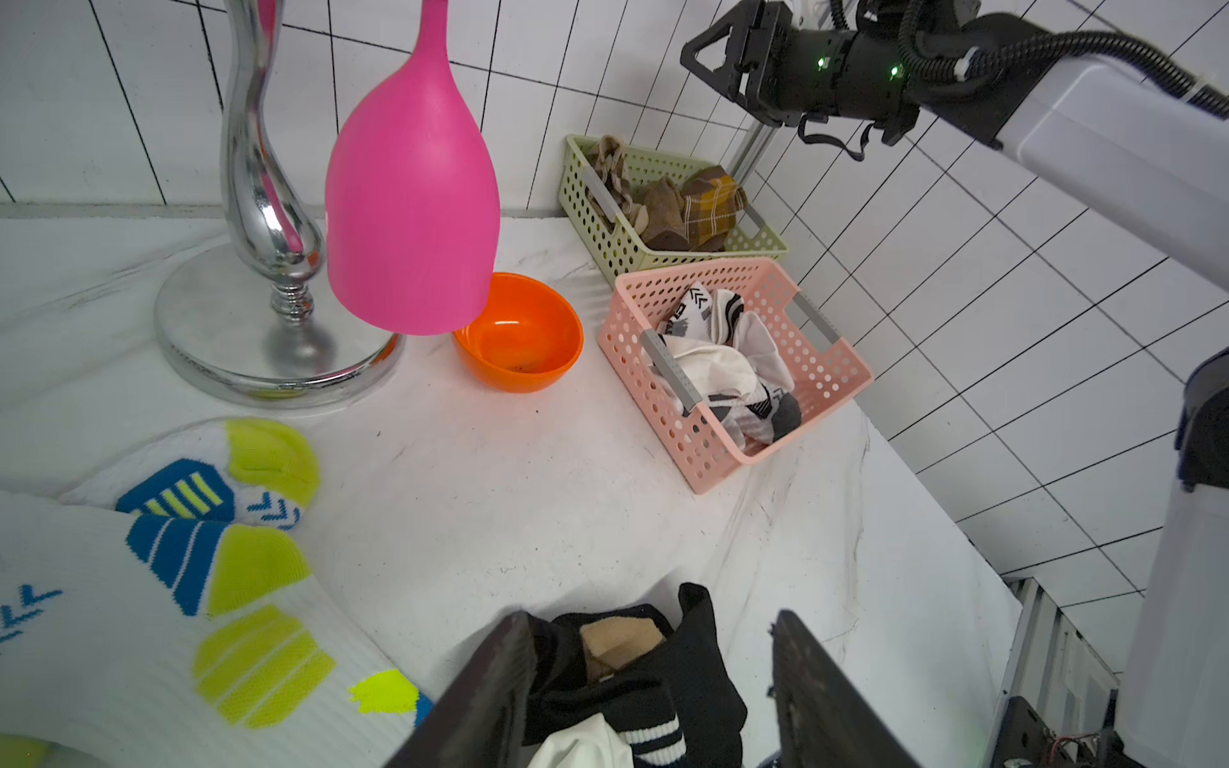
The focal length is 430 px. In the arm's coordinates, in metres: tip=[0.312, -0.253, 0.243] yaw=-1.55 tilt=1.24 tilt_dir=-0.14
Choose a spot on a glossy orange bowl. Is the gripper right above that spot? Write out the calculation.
Glossy orange bowl: pixel (518, 339)
Where the gripper would land: (466, 733)
Error right in the picture: about -0.027 m, ignoring height (the point only appears right of the landing spot because of the viewpoint)
Error up in the picture: about 0.275 m
Picture right, in the arm's axes = (cos(yaw), sin(yaw)) = (cos(-1.55), sin(-1.55)) = (0.021, -1.000)
Picture up, in the arm's axes = (-sin(yaw), cos(yaw)) = (1.000, 0.021)
Move = error right * picture right + error up * picture up = -0.027 * (0.021, -1.000) + 0.275 * (1.000, 0.021) = (0.274, 0.033) m
Target = tip + move = (0.312, -0.253) + (0.274, 0.033) = (0.586, -0.220) m
Distance to move = sqrt(0.274^2 + 0.033^2) = 0.276 m
Lined up (within 0.02 m)? 0.276 >= 0.02, so no
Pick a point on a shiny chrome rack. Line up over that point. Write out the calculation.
Shiny chrome rack: pixel (265, 267)
Where the gripper would land: (466, 733)
Error right in the picture: about -0.192 m
Error up in the picture: about 0.209 m
Picture right, in the arm's axes = (cos(yaw), sin(yaw)) = (cos(-1.55), sin(-1.55)) = (0.021, -1.000)
Picture up, in the arm's axes = (-sin(yaw), cos(yaw)) = (1.000, 0.021)
Move = error right * picture right + error up * picture up = -0.192 * (0.021, -1.000) + 0.209 * (1.000, 0.021) = (0.205, 0.196) m
Target = tip + move = (0.312, -0.253) + (0.205, 0.196) = (0.517, -0.057) m
Distance to move = sqrt(0.205^2 + 0.196^2) = 0.284 m
Already lined up (within 0.02 m)? 0.284 >= 0.02, so no
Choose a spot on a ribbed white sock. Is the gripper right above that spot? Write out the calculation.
Ribbed white sock: pixel (199, 632)
Where the gripper would land: (466, 733)
Error right in the picture: about -0.138 m
Error up in the picture: about 0.031 m
Picture right, in the arm's axes = (cos(yaw), sin(yaw)) = (cos(-1.55), sin(-1.55)) = (0.021, -1.000)
Picture up, in the arm's axes = (-sin(yaw), cos(yaw)) = (1.000, 0.021)
Move = error right * picture right + error up * picture up = -0.138 * (0.021, -1.000) + 0.031 * (1.000, 0.021) = (0.028, 0.139) m
Target = tip + move = (0.312, -0.253) + (0.028, 0.139) = (0.340, -0.114) m
Distance to move = sqrt(0.028^2 + 0.139^2) = 0.142 m
Lined up (within 0.02 m)? 0.142 >= 0.02, so no
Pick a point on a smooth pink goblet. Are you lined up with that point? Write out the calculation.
Smooth pink goblet: pixel (411, 198)
Where the gripper would land: (466, 733)
Error right in the picture: about -0.095 m
Error up in the picture: about 0.155 m
Picture right, in the arm's axes = (cos(yaw), sin(yaw)) = (cos(-1.55), sin(-1.55)) = (0.021, -1.000)
Picture up, in the arm's axes = (-sin(yaw), cos(yaw)) = (1.000, 0.021)
Move = error right * picture right + error up * picture up = -0.095 * (0.021, -1.000) + 0.155 * (1.000, 0.021) = (0.153, 0.098) m
Target = tip + move = (0.312, -0.253) + (0.153, 0.098) = (0.465, -0.155) m
Distance to move = sqrt(0.153^2 + 0.098^2) = 0.182 m
Lined up (within 0.02 m)? 0.182 >= 0.02, so no
